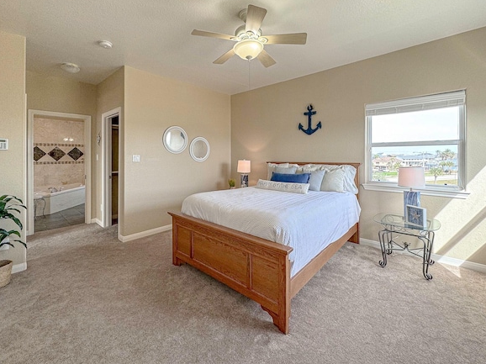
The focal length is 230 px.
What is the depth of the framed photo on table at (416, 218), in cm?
259.1
